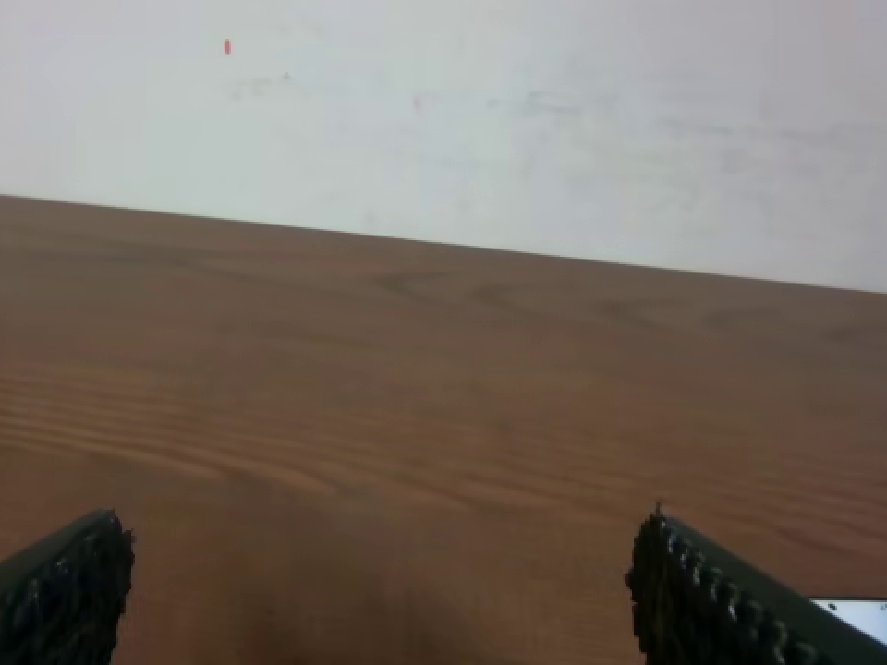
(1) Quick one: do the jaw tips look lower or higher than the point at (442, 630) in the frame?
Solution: In the frame, the jaw tips appear higher than the point at (442, 630).
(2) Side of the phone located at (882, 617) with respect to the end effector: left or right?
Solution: Right, judging by the image.
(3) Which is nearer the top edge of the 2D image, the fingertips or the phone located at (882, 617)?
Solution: The fingertips are closer to the top edge than the phone located at (882, 617).
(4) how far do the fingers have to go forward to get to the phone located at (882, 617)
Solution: About 121 millimeters along the axis.
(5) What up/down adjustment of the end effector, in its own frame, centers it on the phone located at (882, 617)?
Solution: Move 170 millimeters down.
